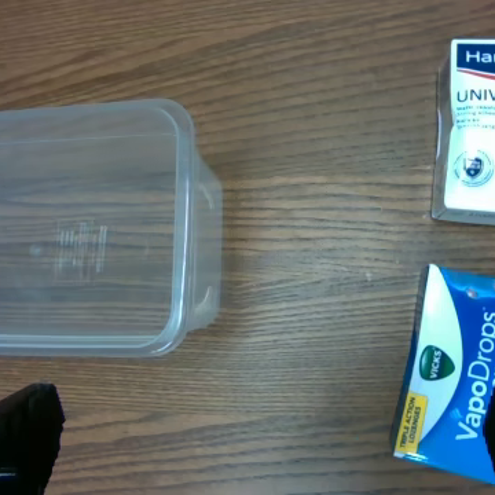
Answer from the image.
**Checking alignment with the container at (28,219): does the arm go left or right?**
left

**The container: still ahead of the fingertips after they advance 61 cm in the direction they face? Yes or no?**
no

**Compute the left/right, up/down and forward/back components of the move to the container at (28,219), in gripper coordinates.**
19.1 cm to the left, 5.6 cm down, 25.5 cm forward

